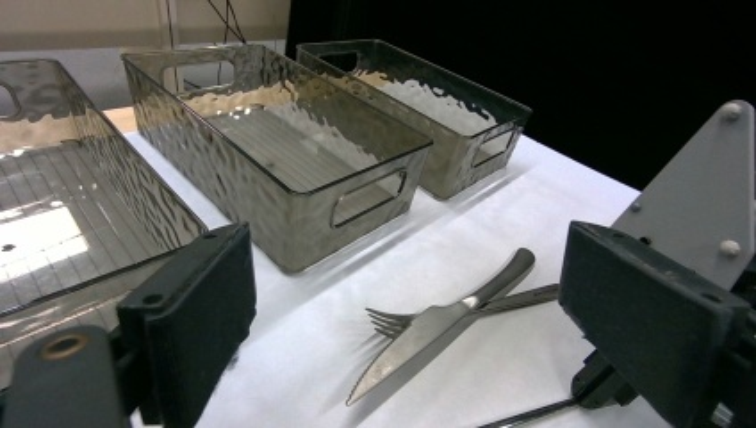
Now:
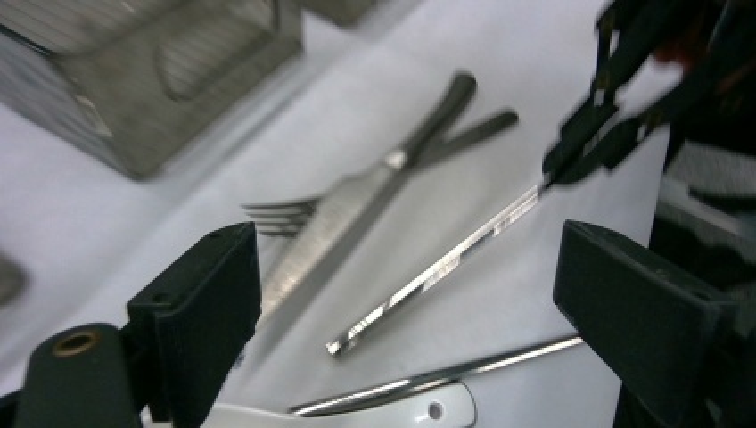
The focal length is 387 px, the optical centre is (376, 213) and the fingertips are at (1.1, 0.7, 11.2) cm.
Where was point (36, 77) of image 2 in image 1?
[264, 198]
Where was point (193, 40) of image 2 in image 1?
[354, 194]
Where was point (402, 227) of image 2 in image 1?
[468, 353]
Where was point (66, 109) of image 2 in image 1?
[270, 220]
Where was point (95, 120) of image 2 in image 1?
[289, 231]
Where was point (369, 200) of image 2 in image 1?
[447, 326]
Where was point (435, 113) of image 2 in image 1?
[501, 274]
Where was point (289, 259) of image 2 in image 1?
[389, 353]
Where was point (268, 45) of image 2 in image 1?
[391, 204]
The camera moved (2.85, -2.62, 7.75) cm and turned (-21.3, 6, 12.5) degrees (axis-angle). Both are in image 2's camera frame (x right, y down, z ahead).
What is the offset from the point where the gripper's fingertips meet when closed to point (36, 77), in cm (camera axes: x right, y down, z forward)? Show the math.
In image 1: (264, 198)
Lens distortion: small
Without the rotation = (264, 198) rotated by (21.3, -6, -12.5) degrees = (190, 76)
Disparity in x = 190 - 36 = 154 px
Pixels from centre = 190 - 376 = -186 px
Depth = (focal length * move right - pixels from centre * move ahead) / disparity = (387 * 2.85 - (-186) * 7.75) / 154 = (1102.95 - (-1441.5)) / 154 = 2544.45 / 154 = 16.5 cm
Right of the camera = (x - centre x) * depth / focal length = (36 - 376) * 16.5 / 387 = -14.5 cm
Down from the camera = (y - centre y) * depth / focal length = (77 - 213) * 16.5 / 387 = -5.8 cm
From the fingertips = (right, down, depth) - fingertips = (-14.5, -5.8, 16.5) - (1.1, 0.7, 11.2) = (-15.6, -6.5, 5.3) cm
Between the fingers? no
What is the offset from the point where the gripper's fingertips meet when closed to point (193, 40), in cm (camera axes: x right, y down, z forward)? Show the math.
In image 1: (354, 194)
Lens distortion: small
Without the rotation = (354, 194) rotated by (21.3, -6, -12.5) degrees = (288, 51)
Disparity in x = 288 - 193 = 95 px
Pixels from centre = 288 - 376 = -88 px
Depth = (focal length * move right - pixels from centre * move ahead) / disparity = (387 * 2.85 - (-88) * 7.75) / 95 = (1102.95 - (-682)) / 95 = 1784.95 / 95 = 18.8 cm
Right of the camera: about -8.9 cm
Down from the camera: about -8.5 cm
From the fingertips = (right, down, depth) - fingertips = (-8.9, -8.5, 18.8) - (1.1, 0.7, 11.2) = (-10.0, -9.2, 7.6) cm
Between the fingers? no
